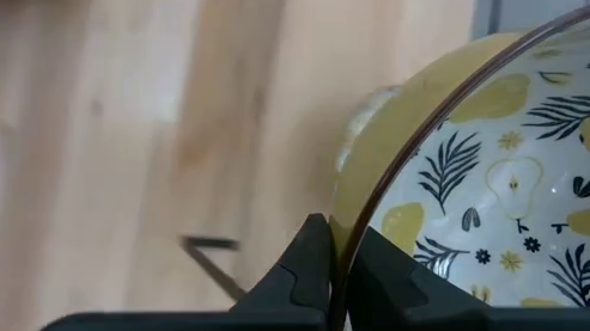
the point at column 200, row 138 depth	38.7 cm.
the point at column 558, row 79 depth	12.4 cm.
the point at column 488, row 190 depth	14.5 cm.
the point at column 292, row 60 depth	26.0 cm.
the point at column 461, row 20 depth	35.8 cm.
the point at column 101, row 22 depth	33.9 cm.
the point at column 101, row 22 to the point at column 389, row 265 straight line	35.7 cm.
